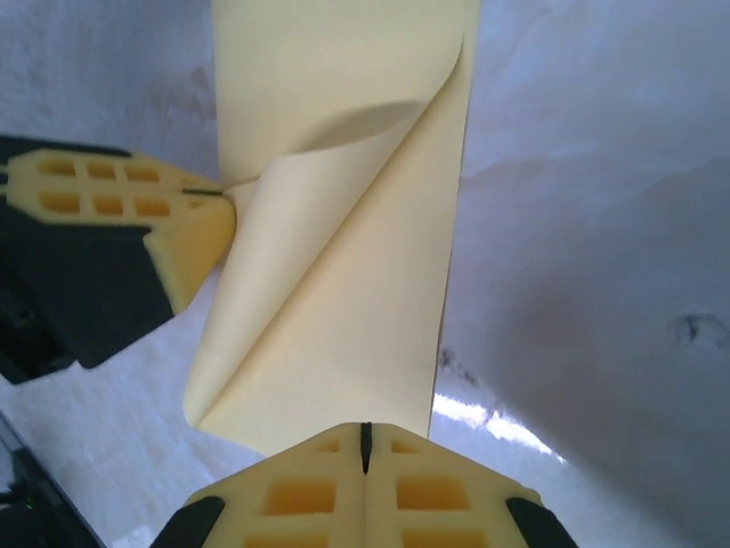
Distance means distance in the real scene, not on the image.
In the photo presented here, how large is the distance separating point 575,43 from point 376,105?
50 mm

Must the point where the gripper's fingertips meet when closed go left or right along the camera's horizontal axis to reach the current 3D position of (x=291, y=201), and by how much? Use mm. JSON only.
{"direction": "left", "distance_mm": 20}

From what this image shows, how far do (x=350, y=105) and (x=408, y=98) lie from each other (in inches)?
0.78

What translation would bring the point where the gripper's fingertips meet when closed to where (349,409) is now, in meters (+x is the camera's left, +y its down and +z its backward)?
(0.005, 0.004, -0.043)

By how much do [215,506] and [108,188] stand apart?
109mm

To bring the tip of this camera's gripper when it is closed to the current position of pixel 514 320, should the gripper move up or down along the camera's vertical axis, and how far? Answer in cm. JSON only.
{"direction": "up", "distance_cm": 2.6}

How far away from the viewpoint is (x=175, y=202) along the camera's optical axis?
5.60 inches

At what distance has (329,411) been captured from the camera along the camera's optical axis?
14.3 cm

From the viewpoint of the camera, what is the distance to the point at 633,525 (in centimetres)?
8.9

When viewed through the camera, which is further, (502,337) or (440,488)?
(502,337)

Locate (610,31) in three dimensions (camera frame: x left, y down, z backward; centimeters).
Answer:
(-4.6, -4.6, -8.3)

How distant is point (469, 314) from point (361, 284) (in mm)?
34

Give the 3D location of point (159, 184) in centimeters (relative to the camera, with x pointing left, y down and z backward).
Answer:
(6.8, -3.1, -14.6)

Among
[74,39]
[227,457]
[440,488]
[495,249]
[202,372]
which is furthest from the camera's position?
[74,39]

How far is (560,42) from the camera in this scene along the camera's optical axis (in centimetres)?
8.8

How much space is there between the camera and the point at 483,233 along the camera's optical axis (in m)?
0.103

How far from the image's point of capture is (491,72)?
9.8cm

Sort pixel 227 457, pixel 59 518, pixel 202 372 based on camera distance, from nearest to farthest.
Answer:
pixel 202 372, pixel 227 457, pixel 59 518

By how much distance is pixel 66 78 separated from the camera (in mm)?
263

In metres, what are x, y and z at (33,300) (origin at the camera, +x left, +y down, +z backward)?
(0.090, 0.006, -0.120)

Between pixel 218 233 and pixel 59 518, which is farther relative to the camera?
pixel 59 518

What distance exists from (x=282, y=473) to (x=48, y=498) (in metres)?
0.404

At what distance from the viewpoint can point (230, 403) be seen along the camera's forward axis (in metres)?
0.180

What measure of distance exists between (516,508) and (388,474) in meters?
0.019

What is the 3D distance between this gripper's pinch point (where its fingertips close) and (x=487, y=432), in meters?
0.032

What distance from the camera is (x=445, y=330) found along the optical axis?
4.43 inches

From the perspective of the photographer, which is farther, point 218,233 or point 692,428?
point 218,233
